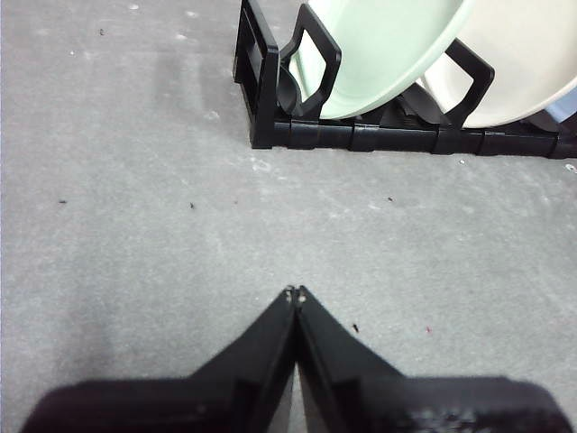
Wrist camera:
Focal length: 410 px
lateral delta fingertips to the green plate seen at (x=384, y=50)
2.7 inches to the right

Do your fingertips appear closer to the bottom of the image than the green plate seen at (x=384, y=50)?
Yes

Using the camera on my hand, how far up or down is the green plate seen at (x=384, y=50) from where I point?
3.2 inches up

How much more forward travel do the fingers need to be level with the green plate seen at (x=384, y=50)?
Around 9.0 inches

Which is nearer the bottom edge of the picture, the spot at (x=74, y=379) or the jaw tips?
The spot at (x=74, y=379)

